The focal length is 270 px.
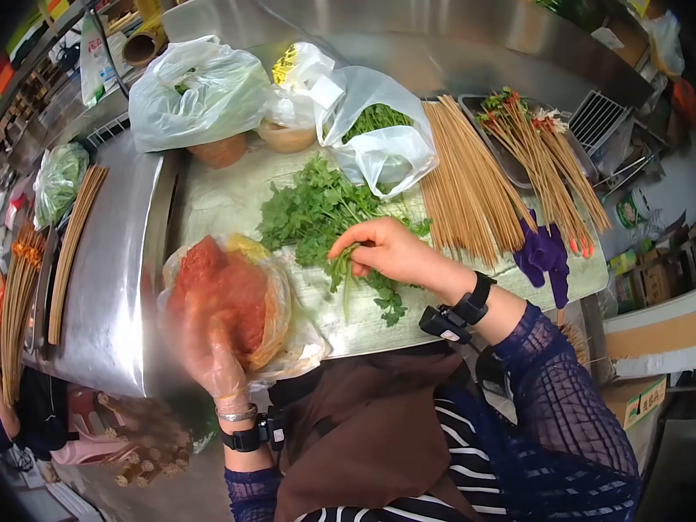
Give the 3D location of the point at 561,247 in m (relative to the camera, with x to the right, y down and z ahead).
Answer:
(0.426, -0.029, 0.405)

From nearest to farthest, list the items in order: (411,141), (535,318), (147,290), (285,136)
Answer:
(535,318), (147,290), (411,141), (285,136)

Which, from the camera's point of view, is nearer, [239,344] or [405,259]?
[405,259]

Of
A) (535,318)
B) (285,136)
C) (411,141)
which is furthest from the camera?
(285,136)

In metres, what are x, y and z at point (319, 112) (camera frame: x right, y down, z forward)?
(-0.049, -0.253, 0.401)

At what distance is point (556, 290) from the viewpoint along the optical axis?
40.1 cm

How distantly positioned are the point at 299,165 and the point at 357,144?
0.139 m

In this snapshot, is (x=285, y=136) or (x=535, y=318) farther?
(x=285, y=136)

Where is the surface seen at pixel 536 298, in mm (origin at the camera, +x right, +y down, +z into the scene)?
(354, 70, 406)

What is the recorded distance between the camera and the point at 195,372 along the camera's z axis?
0.832 ft

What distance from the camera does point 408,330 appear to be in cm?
40.2

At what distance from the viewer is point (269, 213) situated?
0.421 meters

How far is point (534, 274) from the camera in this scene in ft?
1.337

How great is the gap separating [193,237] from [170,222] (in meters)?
0.083

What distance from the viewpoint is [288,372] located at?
1.115ft

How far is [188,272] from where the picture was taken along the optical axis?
0.351 meters

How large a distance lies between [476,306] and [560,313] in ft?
0.963

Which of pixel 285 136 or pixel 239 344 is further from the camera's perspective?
pixel 285 136

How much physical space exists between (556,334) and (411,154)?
1.110 feet

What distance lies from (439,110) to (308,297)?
520 mm

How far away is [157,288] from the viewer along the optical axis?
1.134 ft

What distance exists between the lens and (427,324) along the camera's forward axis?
315 millimetres

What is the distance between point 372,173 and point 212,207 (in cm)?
31.6
